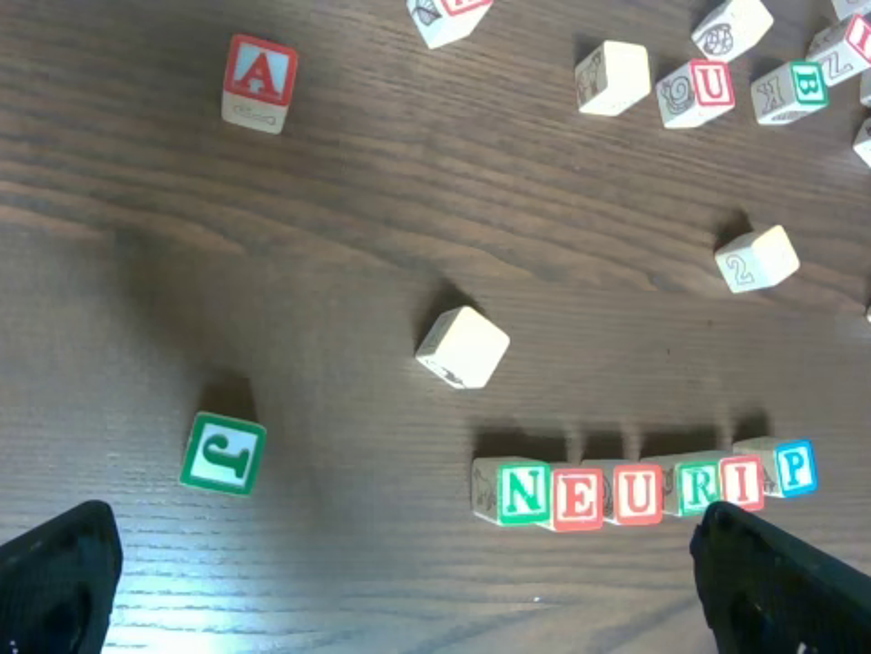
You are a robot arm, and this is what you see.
What distance along the pointing axis separates the jaws from the green cube @ (x=225, y=445)?
A: 6.5 cm
B: 13.0 cm
C: 1.6 cm
D: 3.2 cm
=> B: 13.0 cm
What distance along the pointing axis separates the jaws from the pale-sided cube @ (x=612, y=73)?
A: 16.6 cm
B: 29.3 cm
C: 9.4 cm
=> B: 29.3 cm
sideways + vertical offset from gripper axis to the pale-sided cube @ (x=612, y=73)
A: 12.0 cm to the left, 5.5 cm down
B: 12.0 cm to the left, 5.5 cm up
C: 12.0 cm to the right, 5.5 cm up
D: 12.0 cm to the right, 5.5 cm down
=> C: 12.0 cm to the right, 5.5 cm up
